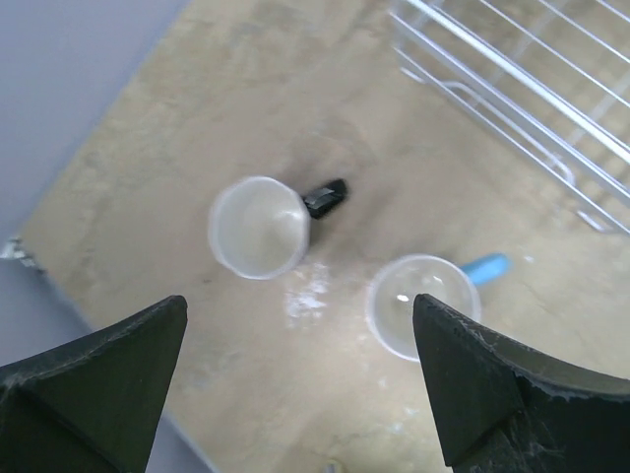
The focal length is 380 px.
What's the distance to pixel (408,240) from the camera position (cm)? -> Depth: 39.5 cm.
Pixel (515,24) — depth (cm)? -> Around 37.1 cm.
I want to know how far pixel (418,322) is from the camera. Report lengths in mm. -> It's 141 mm away.
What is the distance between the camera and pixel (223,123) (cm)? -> Depth: 43.9 cm.
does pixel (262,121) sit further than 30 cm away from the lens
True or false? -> true
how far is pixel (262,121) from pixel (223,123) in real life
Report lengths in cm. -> Close to 4.7 cm.
